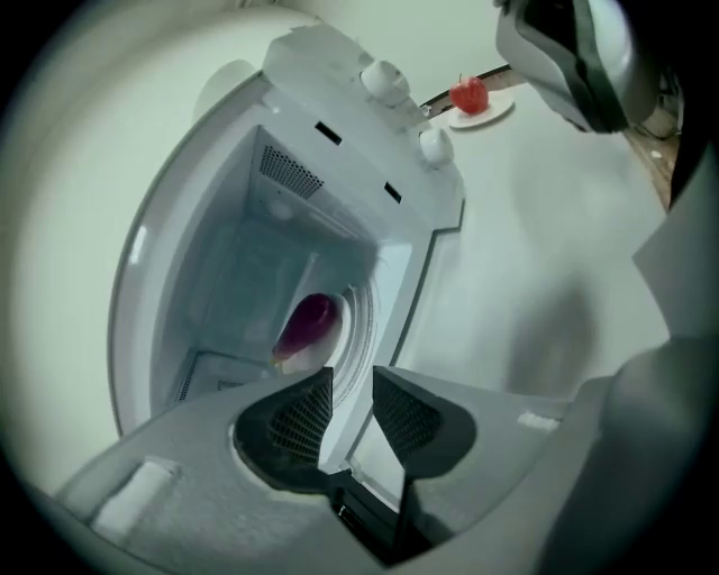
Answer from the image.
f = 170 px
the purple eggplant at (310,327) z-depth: 8.6 in
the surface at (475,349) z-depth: 5.5 in
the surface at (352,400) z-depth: 6.6 in
